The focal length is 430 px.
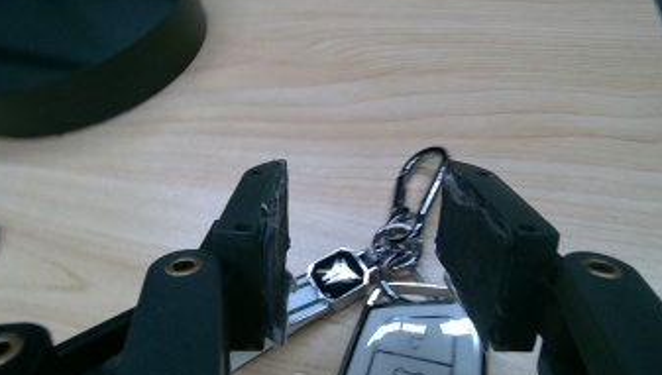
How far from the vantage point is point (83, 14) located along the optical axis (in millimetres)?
274

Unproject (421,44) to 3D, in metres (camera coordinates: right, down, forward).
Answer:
(0.048, -0.076, 0.226)

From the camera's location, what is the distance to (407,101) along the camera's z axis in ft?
0.66

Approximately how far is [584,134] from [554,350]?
138 millimetres

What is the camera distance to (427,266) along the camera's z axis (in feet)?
0.49

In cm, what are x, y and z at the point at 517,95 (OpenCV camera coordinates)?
(8.6, -4.3, 19.6)

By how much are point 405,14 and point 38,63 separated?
0.709 feet

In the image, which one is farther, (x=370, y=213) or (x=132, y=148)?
(x=132, y=148)

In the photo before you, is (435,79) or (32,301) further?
(435,79)

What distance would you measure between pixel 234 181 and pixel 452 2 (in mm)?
167

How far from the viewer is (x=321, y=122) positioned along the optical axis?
0.646 feet

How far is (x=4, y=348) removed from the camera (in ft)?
0.18

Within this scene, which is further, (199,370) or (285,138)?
(285,138)

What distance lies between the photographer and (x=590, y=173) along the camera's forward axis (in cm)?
16.6

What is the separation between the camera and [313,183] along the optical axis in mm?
176

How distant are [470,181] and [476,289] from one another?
0.02 meters

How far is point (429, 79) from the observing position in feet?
0.68
